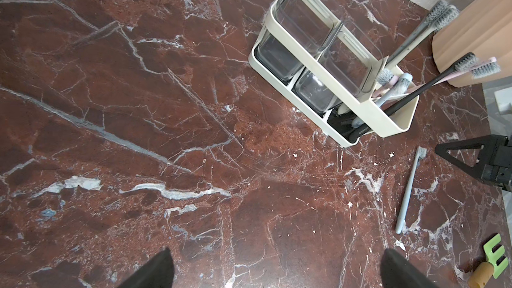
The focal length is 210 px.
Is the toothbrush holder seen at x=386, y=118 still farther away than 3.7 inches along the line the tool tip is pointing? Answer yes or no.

Yes

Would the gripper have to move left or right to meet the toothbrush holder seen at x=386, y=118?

Right, judging by the image.

